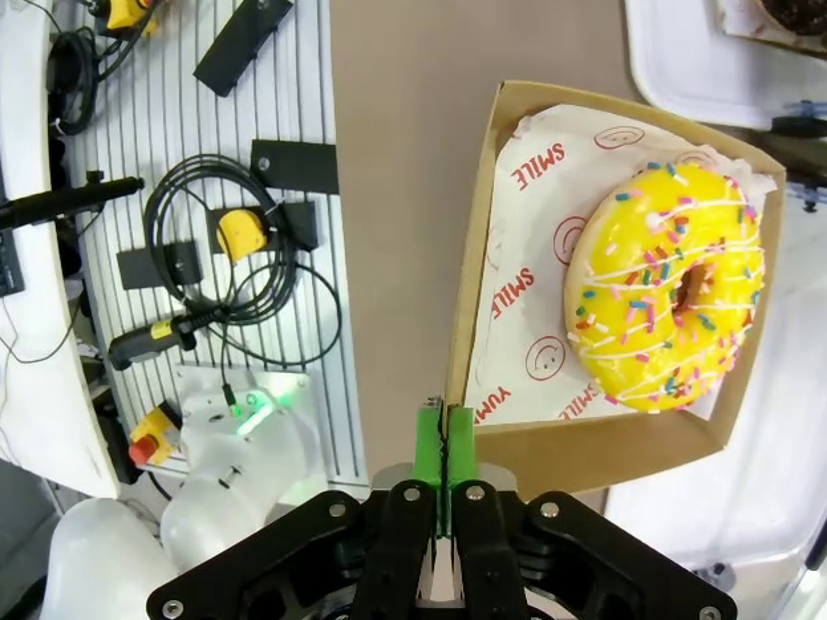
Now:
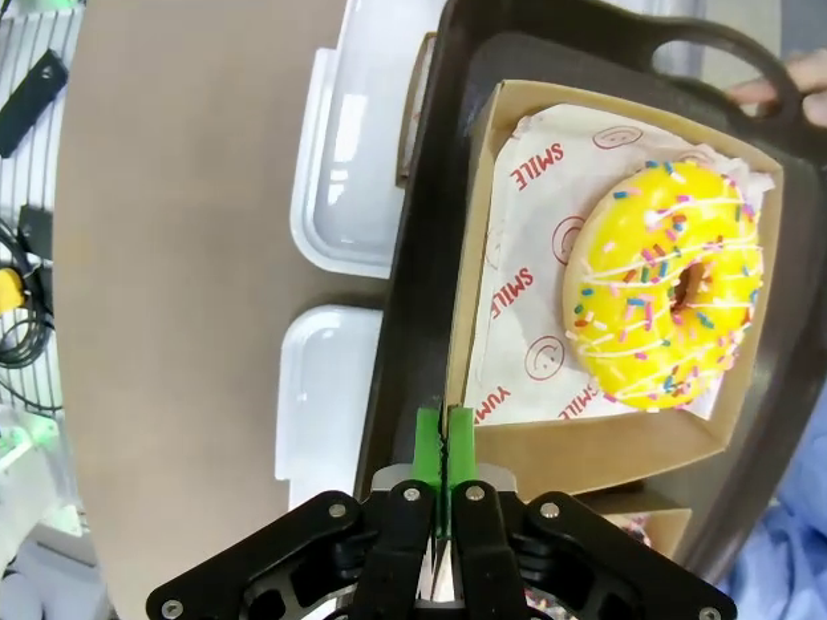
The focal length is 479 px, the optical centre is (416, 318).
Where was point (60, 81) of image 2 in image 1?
[279, 10]
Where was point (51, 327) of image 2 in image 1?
[302, 267]
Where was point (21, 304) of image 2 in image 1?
[263, 246]
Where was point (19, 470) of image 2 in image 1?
[261, 436]
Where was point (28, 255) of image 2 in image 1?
[268, 190]
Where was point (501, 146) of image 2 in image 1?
moved
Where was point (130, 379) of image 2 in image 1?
[449, 277]
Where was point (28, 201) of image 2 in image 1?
[258, 135]
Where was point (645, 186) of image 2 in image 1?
moved
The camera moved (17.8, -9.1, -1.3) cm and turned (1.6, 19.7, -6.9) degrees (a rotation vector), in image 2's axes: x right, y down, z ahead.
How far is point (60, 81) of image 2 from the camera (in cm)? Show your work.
Same point in image 1: (279, 10)
Lens distortion: too large to triangulate
Estimated depth ~ 43.3 cm
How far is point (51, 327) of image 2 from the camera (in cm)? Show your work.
Same point in image 1: (302, 267)
Lens distortion: too large to triangulate
Estimated depth ~ 53.2 cm
